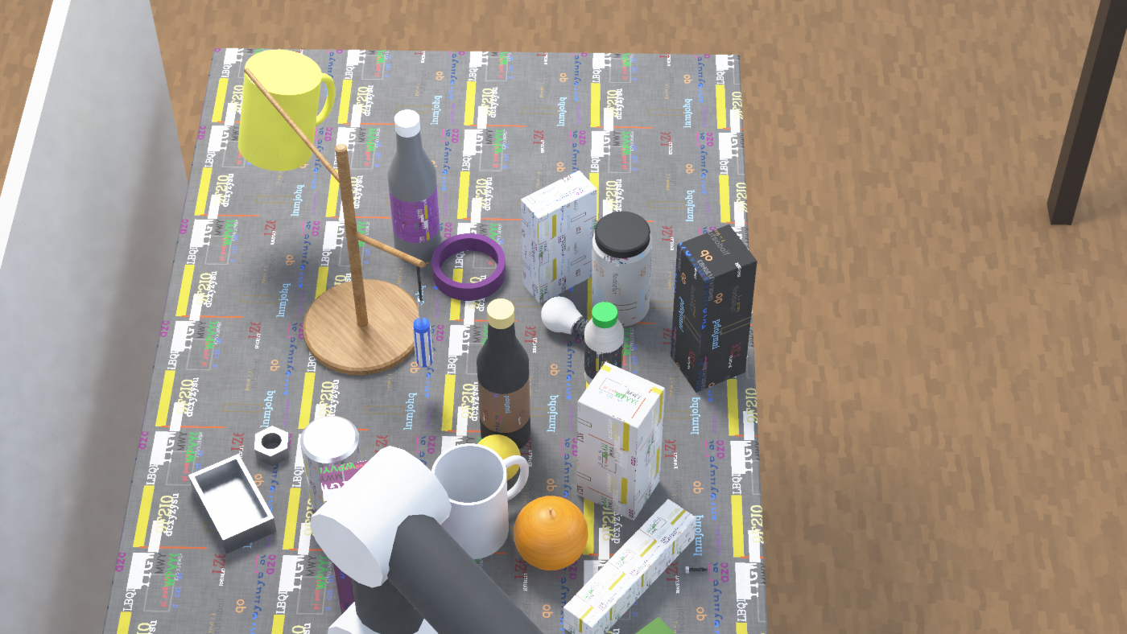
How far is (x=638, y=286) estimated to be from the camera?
2.49 metres

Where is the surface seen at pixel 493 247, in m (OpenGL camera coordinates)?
(-0.090, 0.089, -2.598)

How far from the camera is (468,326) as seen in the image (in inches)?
100.25

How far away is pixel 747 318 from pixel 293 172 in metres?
0.68

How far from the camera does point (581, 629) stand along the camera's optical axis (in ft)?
7.35

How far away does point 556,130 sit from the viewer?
2.77 m

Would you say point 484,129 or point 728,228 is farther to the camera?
point 484,129

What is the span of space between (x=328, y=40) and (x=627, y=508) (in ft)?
7.00

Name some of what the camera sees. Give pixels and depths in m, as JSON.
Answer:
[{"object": "bottle", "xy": [413, 191], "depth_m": 2.510}]

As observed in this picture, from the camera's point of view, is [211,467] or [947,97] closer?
[211,467]

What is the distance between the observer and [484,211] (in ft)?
8.76

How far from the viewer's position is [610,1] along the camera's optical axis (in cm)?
432.0

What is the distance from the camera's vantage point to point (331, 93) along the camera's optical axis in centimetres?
249.8

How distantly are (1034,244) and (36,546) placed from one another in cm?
221.2

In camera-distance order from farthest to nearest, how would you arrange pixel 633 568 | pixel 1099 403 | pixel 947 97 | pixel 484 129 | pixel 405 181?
pixel 947 97, pixel 1099 403, pixel 484 129, pixel 405 181, pixel 633 568

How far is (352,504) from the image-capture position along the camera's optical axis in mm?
1911

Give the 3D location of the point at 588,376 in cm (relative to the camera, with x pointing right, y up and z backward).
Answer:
(3.1, -7.2, -247.5)

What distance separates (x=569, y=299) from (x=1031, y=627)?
1204 millimetres
